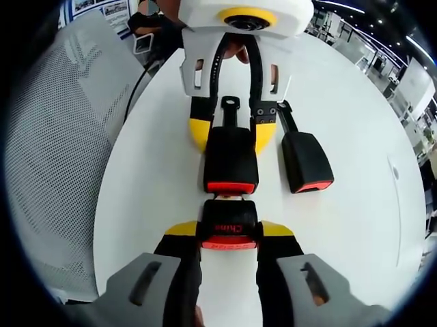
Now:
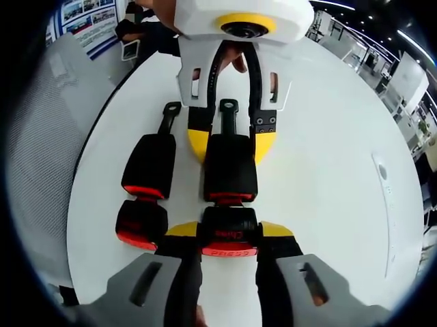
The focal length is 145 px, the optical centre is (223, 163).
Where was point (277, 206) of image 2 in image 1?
[332, 197]
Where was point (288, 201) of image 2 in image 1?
[338, 193]
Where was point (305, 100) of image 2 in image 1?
[337, 107]
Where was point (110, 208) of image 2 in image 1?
[169, 208]
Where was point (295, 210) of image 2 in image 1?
[343, 201]
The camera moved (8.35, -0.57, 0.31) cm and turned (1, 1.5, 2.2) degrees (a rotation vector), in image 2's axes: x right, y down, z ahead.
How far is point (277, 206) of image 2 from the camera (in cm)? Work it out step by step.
Match in image 1: (332, 197)
Lens distortion: too large to triangulate
Estimated depth ≈ 15.0 cm
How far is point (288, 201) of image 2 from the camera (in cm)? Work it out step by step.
Match in image 1: (338, 193)
Lens distortion: too large to triangulate
Estimated depth ≈ 15.3 cm
